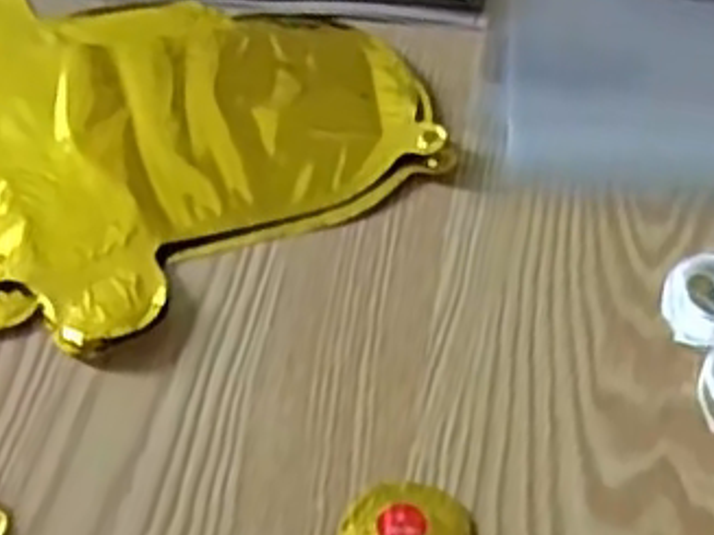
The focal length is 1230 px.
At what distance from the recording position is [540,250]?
0.458 m

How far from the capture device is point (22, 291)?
449mm

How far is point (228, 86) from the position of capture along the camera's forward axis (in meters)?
0.518

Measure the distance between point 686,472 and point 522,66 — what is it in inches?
7.95

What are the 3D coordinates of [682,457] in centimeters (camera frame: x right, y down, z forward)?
(10.5, 6.1, 39.9)

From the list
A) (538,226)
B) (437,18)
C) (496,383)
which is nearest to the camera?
(496,383)

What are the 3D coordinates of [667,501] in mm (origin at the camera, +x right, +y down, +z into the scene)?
(97, 73, 389)

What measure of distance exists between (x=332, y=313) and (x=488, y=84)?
0.136 metres

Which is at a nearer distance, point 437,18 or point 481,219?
point 481,219

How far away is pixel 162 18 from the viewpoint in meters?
0.553

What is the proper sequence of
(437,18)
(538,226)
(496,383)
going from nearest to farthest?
1. (496,383)
2. (538,226)
3. (437,18)

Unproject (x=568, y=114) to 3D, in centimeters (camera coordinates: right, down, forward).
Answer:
(8.8, -6.3, 50.6)

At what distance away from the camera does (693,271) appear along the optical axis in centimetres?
44.2

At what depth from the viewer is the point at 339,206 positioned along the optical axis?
0.476 m

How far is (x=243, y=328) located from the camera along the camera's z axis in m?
0.441

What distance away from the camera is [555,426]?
1.344 feet

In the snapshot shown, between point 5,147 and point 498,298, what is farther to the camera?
point 5,147

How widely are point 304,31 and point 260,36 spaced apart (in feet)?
0.064

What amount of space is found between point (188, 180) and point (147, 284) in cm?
5.6

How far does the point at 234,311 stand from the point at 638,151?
0.175 metres

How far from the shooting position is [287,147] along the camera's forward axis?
49.1 centimetres

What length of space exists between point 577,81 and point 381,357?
166 millimetres
